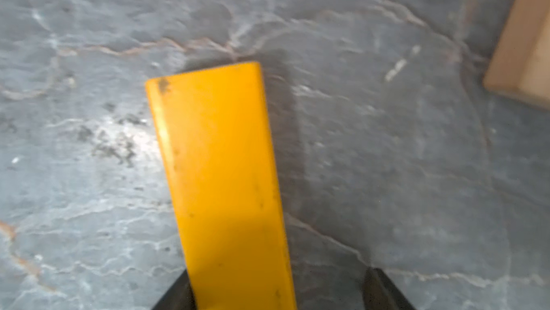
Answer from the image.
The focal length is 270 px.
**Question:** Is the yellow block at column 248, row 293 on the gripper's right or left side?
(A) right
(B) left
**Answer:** B

